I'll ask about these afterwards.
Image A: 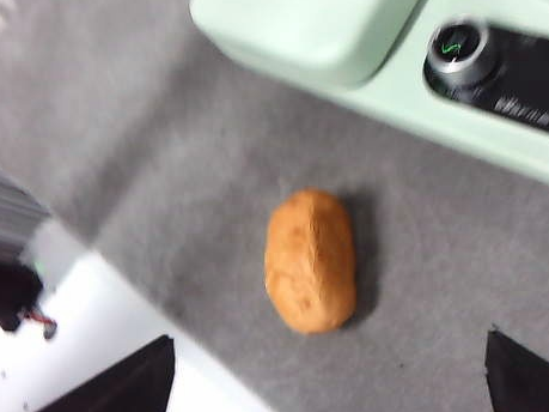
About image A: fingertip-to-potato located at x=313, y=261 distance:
20.3 centimeters
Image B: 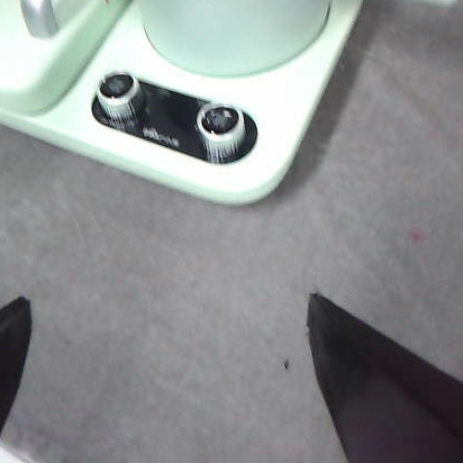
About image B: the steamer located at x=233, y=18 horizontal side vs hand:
right
